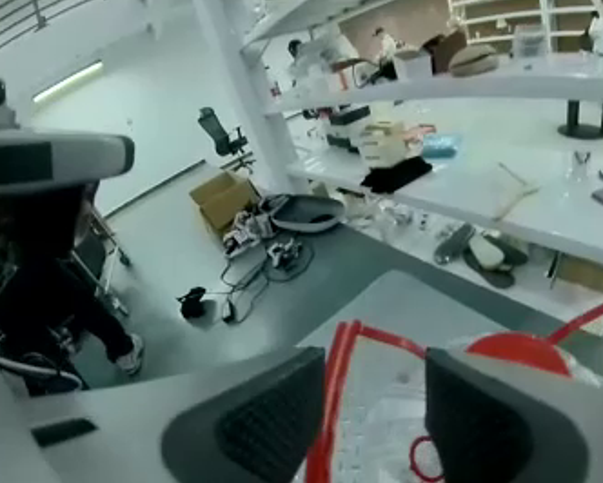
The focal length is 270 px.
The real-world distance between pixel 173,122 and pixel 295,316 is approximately 5.03 m.
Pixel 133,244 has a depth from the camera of 2.99 m.
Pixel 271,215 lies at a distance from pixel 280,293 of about 0.53 m.
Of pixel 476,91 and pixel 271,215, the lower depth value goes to pixel 476,91.
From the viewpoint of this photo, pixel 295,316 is 1.19 m away.
